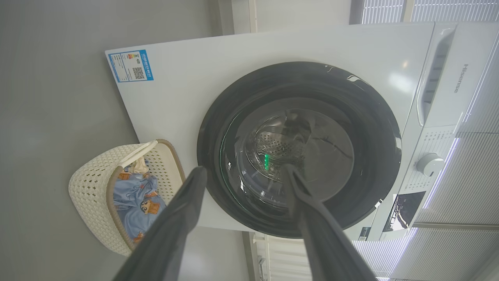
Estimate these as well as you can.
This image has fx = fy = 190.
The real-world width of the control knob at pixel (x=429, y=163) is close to 5.3 centimetres.
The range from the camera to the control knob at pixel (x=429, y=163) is 44.0 centimetres.
